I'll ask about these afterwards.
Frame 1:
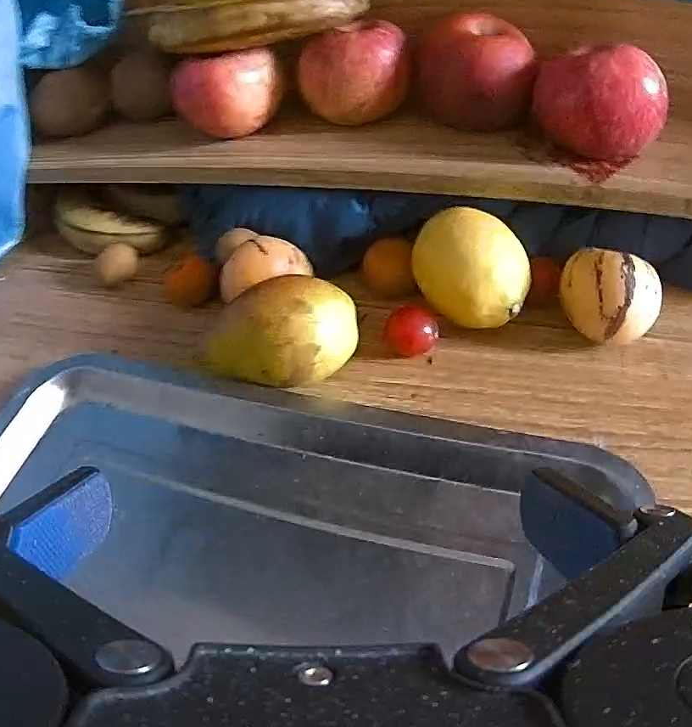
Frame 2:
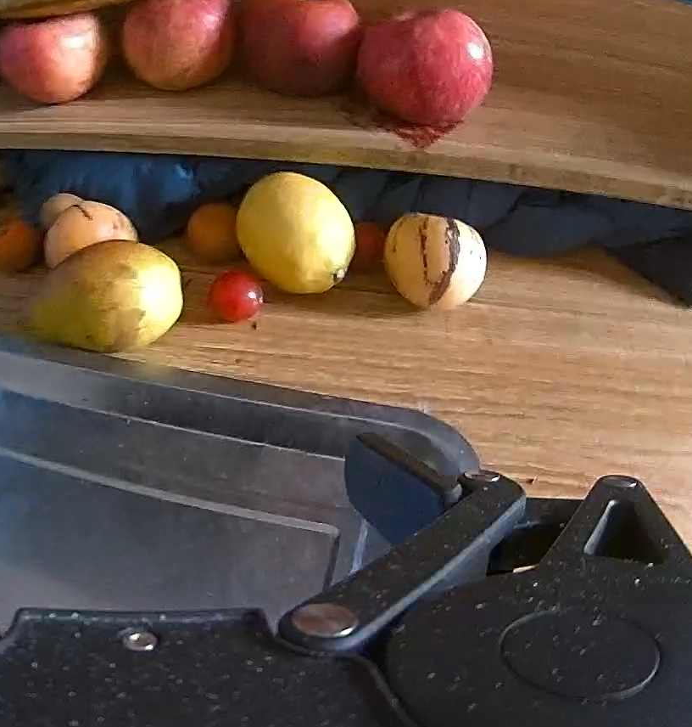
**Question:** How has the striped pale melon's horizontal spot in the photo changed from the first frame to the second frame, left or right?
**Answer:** left

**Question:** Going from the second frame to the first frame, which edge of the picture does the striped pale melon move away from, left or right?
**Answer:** left

